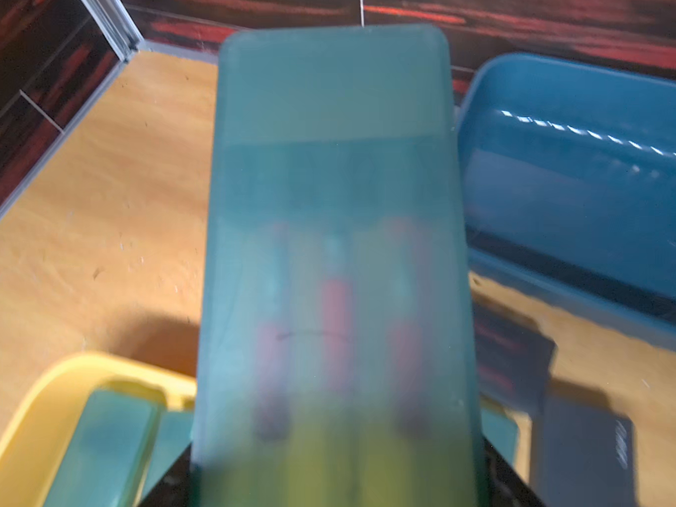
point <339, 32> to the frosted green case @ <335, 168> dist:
4cm.
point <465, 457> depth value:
7cm.
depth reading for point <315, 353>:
8cm.
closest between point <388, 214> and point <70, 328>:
Point <388, 214>.
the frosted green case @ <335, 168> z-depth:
9cm.
